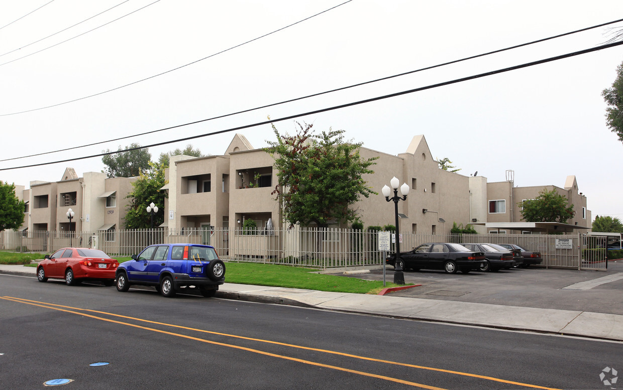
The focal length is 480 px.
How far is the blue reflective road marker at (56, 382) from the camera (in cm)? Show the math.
Opposite edges: (43, 383), (71, 380)
Real size parallel to the image plane ≈ 35.9 cm
Size in pixels = √((71 - 43)² + (383 - 380)²) = 28 px
Depth = focal length × real size / size in pixels = 480 × 35.9 / 28 = 615.4 cm
